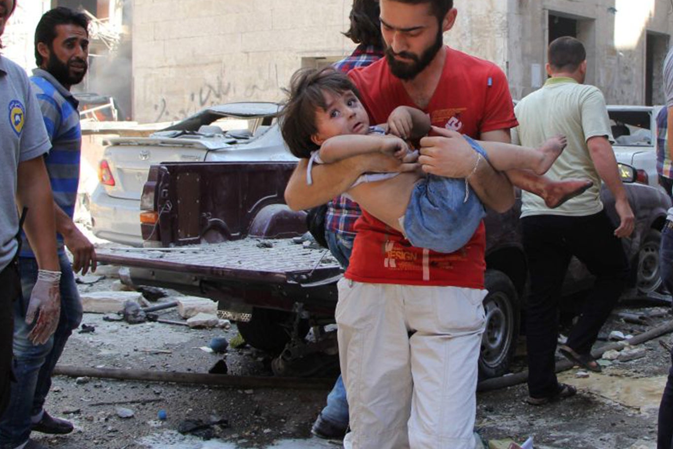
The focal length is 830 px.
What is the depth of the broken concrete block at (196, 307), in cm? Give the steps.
Endpoints: (176, 307), (217, 307)
Actual size ≈ 34.1 cm
Size in the image = 217 − 176 = 41 px
Depth = focal length × actual size / size in the image = 830 × 34.1 / 41 = 690.3 cm
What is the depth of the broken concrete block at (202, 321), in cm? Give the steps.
Endpoints: (185, 320), (219, 320)
Actual size ≈ 27.1 cm
Size in the image = 219 − 185 = 34 px
Depth = focal length × actual size / size in the image = 830 × 27.1 / 34 = 661.6 cm
